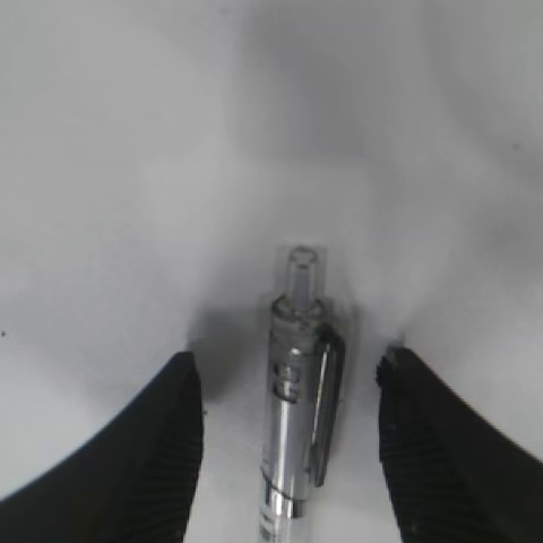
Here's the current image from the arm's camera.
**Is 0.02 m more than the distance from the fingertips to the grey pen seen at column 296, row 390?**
Yes.

